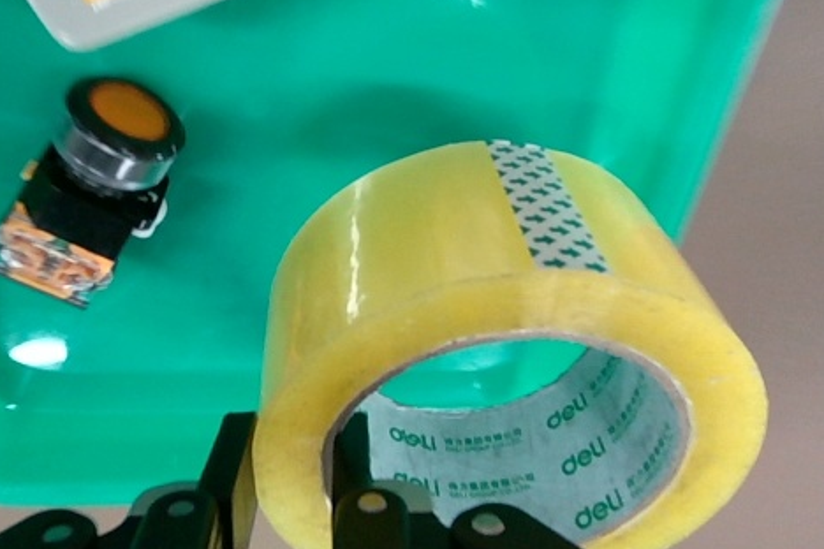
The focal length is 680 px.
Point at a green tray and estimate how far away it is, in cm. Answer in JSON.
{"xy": [585, 32], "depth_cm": 20.3}
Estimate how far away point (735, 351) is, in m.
0.127
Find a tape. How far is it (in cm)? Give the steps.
Position in the image: (470, 247)
Edge pixels: (266, 351), (752, 359)
Span in pixels = √((752 − 266)² + (359 − 351)²) = 486 px
Real span ≈ 9.4 cm
Depth = focal length × real span / span in pixels = 680 × 9.4 / 486 = 13.2 cm
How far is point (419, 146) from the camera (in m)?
0.223
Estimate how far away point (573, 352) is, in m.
0.253
